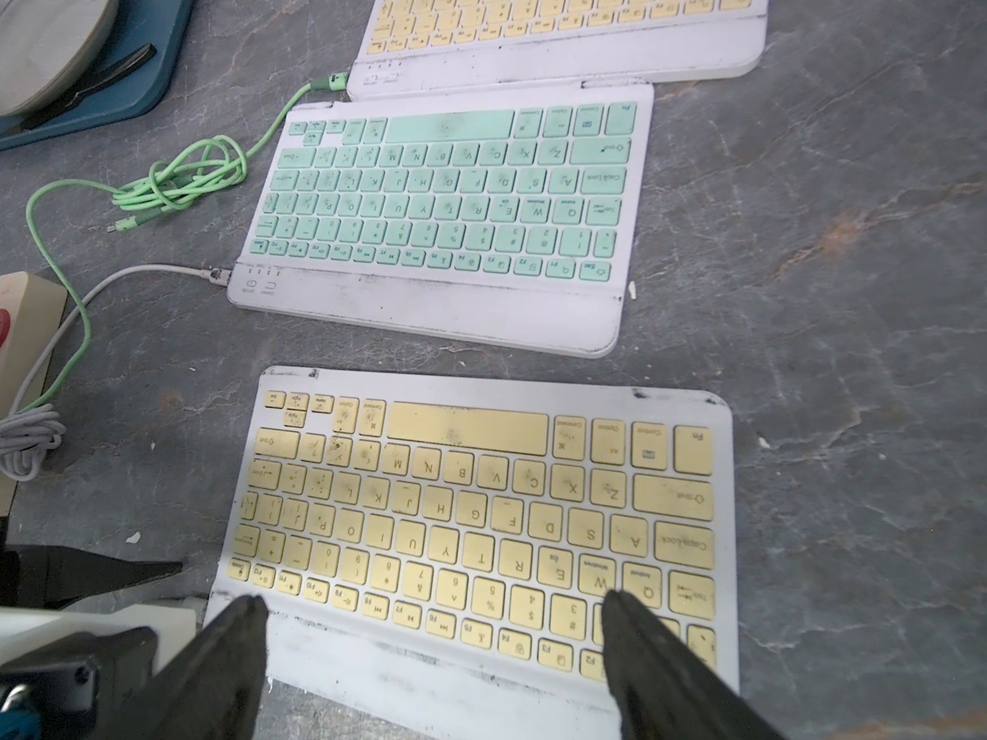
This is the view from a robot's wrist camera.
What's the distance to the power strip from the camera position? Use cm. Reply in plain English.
It's roughly 32.0 cm from the lens.
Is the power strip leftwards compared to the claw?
yep
